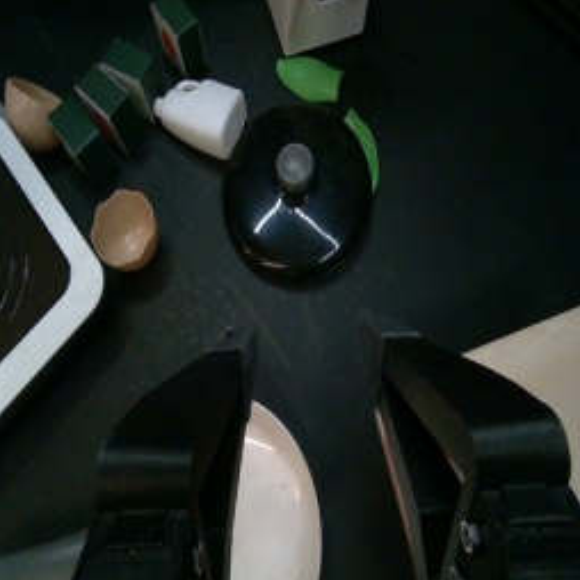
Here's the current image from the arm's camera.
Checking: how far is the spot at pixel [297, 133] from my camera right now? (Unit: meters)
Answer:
0.256 m
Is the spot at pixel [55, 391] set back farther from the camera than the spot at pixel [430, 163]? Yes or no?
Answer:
no
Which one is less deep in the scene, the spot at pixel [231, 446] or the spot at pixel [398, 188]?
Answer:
the spot at pixel [231, 446]
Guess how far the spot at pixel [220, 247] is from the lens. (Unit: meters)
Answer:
0.249 m
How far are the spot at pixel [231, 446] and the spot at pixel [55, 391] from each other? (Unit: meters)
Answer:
0.168 m
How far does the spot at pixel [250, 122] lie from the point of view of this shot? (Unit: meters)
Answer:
0.278 m
